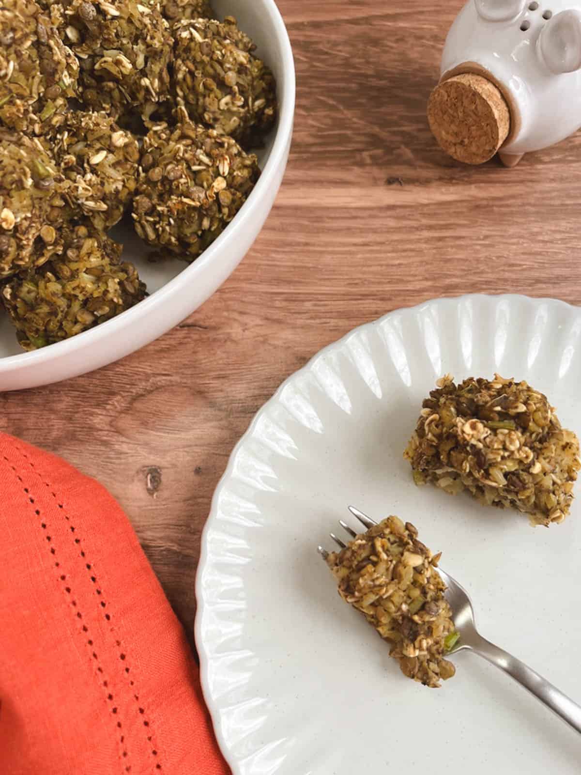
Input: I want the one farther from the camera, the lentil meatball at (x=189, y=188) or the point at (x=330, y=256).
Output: The point at (x=330, y=256).
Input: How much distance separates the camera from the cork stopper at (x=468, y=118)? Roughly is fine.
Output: 379 millimetres.
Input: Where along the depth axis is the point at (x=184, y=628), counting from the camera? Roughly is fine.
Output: 360 millimetres.
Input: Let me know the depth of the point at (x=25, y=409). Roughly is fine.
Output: 383 millimetres.
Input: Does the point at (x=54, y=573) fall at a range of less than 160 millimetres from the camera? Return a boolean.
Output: False
